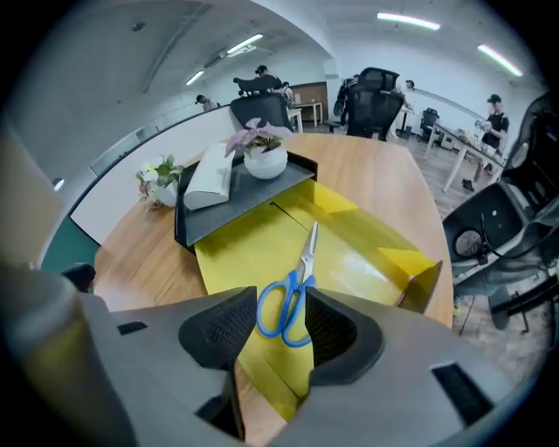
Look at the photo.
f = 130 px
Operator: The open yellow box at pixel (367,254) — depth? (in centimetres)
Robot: 15.0
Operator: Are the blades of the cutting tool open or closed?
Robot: Closed
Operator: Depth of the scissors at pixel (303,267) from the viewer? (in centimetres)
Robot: 15.1
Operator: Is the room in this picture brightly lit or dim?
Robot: Brightly lit
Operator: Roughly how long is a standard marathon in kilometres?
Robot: About 42 kilometres
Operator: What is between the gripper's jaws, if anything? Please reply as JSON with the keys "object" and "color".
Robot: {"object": "scissors handles", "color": "blue"}
